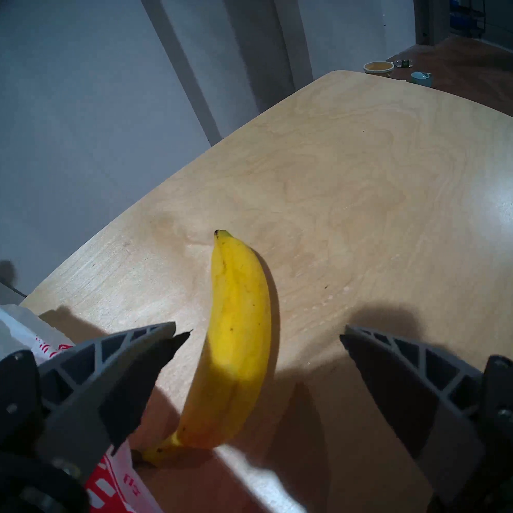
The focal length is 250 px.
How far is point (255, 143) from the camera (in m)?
0.277
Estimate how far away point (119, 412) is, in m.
0.069
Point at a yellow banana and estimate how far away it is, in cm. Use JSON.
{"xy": [236, 340], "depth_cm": 12.1}
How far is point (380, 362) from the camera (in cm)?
8.1
